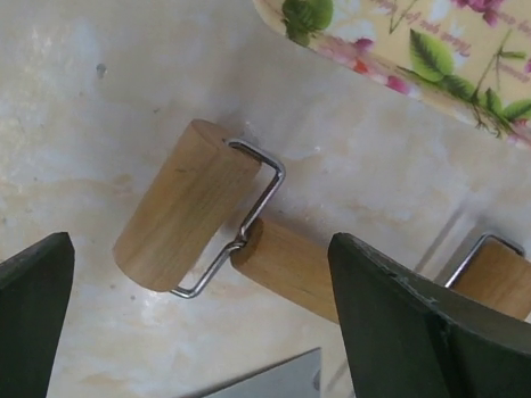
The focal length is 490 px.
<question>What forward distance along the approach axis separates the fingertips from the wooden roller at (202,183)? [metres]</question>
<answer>0.030 m ahead.</answer>
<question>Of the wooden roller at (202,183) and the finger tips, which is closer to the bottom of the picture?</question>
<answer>The finger tips are closer to the bottom edge than the wooden roller at (202,183).</answer>
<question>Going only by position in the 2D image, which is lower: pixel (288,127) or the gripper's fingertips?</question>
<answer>In the 2D image, the gripper's fingertips appear lower than pixel (288,127).</answer>
